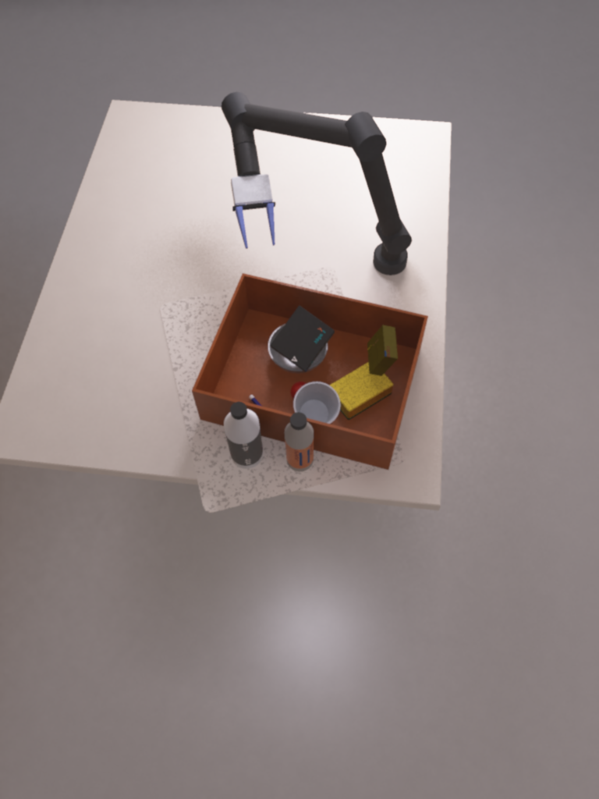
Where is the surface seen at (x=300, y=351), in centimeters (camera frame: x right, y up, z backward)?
(0.2, 9.8, -147.0)

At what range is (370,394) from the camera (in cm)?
147.1

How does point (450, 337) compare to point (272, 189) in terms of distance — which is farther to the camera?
point (450, 337)

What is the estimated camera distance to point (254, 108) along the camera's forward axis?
4.777 feet

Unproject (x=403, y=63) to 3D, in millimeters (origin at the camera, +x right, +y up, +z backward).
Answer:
(471, 1520, -3271)

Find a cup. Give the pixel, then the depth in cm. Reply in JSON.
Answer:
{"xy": [317, 402], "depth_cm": 148.9}

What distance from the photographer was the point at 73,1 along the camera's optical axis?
354.7cm

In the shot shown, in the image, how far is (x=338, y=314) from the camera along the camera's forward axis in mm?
1546

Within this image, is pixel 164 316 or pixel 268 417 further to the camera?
pixel 164 316

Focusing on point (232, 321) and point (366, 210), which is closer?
point (232, 321)

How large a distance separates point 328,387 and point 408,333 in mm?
234

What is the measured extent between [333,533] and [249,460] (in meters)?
0.861

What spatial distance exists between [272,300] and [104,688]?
1.196 m

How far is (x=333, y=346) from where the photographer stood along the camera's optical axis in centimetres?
157.6

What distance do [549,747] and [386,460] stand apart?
3.477 ft

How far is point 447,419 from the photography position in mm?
2381

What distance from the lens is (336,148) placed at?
188.3 centimetres

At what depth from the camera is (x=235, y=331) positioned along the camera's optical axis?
1572 mm
